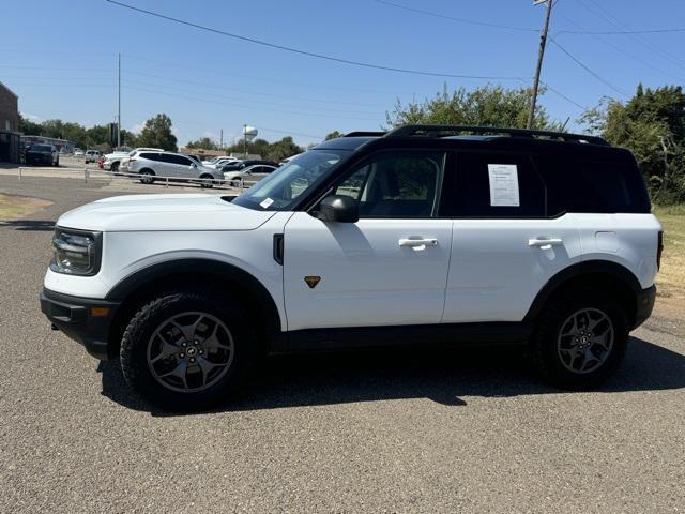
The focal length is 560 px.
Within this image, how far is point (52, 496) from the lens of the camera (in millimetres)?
2701

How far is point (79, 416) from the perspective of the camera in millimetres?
3516

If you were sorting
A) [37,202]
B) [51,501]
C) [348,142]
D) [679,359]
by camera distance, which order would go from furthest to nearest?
[37,202] > [679,359] > [348,142] > [51,501]

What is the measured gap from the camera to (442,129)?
4242 mm

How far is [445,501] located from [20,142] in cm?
5622

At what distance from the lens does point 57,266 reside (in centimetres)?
372

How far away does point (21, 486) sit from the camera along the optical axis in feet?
9.03

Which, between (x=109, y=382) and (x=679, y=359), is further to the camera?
(x=679, y=359)

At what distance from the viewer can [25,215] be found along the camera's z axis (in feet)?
43.3

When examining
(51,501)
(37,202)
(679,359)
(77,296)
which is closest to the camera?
(51,501)

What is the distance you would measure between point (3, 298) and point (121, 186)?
71.2 ft

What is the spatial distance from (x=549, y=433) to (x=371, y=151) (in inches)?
89.0

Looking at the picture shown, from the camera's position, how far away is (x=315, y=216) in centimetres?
375

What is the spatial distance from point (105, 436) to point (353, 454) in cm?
148

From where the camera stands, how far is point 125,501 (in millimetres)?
2707

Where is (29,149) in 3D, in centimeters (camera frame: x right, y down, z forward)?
(-2502, -860, 4441)

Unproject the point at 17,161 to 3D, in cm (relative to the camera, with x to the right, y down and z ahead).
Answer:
(-2826, -833, 4834)

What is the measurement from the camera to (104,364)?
4352mm

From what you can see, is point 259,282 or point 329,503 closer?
point 329,503

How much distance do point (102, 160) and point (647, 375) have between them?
40699mm

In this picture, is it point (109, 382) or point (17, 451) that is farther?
point (109, 382)

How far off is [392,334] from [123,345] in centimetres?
180

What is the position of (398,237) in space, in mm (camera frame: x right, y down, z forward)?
(390, -137, 3857)
